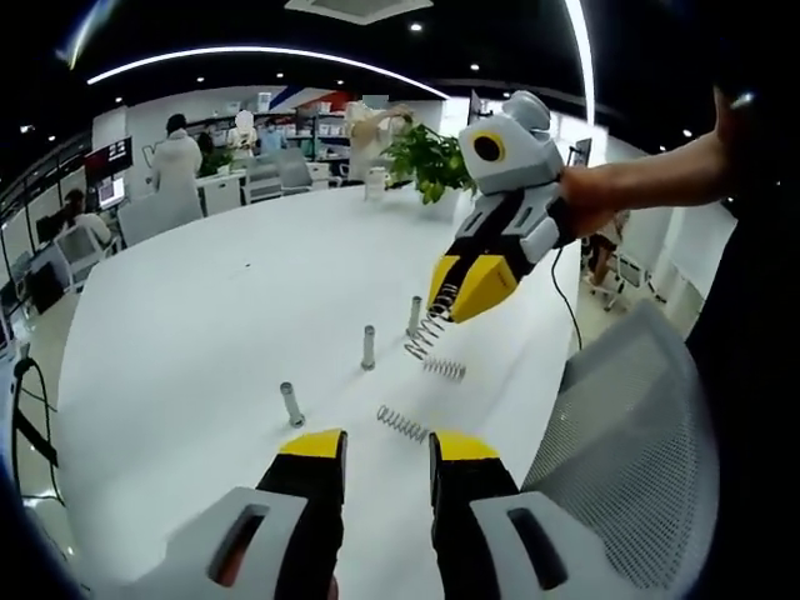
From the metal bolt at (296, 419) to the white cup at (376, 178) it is 97.5 centimeters.
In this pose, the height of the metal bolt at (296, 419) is 5.9 centimeters.
